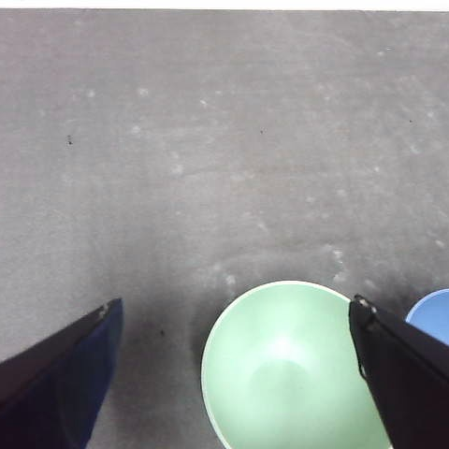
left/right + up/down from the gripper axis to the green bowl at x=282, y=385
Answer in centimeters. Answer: right 4.0, down 18.9
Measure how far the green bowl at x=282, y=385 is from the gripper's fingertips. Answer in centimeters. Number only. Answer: 26.6
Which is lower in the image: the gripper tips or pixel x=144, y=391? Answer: pixel x=144, y=391
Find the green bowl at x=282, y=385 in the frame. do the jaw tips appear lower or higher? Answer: higher
